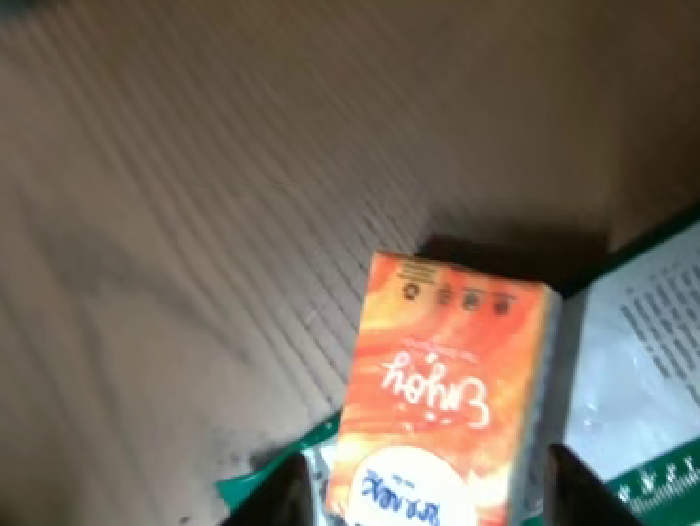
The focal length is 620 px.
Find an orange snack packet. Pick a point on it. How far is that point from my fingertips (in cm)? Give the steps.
Where the fingertips would meet: pixel (414, 504), depth ≈ 9.5 cm
Orange snack packet: pixel (435, 433), depth ≈ 15.9 cm
Forward = object depth - fingertip depth = 15.9 - 9.5 = 6.4 cm
Right of the fingertips ≈ 0.5 cm
Down from the fingertips ≈ 0.5 cm
Distance = sqrt(forward^2 + right^2 + down^2) = sqrt(6.4^2 + 0.5^2 + 0.5^2) = 6.4 cm
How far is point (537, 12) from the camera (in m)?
0.181
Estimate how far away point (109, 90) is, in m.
0.229
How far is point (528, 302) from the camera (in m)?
0.154
